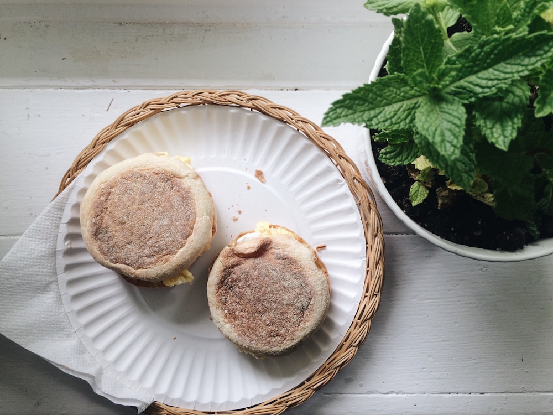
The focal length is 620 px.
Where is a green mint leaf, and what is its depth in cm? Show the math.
Location: (377, 104)
Edge pixels: (323, 117), (423, 96)
Apparent span = sqrt((423 - 323)**2 + (117 - 96)**2) = 102 px
Real span ~ 5.8 cm
Depth = focal length * real span / apparent span = 620 * 5.8 / 102 = 35.3 cm
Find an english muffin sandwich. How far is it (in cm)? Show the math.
Location: (148, 219)
Edge pixels: (83, 198), (210, 240)
Apparent span = sqrt((210 - 83)**2 + (240 - 198)**2) = 134 px
Real span ~ 9.8 cm
Depth = focal length * real span / apparent span = 620 * 9.8 / 134 = 45.3 cm
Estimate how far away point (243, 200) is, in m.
0.49
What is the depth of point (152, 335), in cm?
48.1
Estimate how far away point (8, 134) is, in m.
0.51
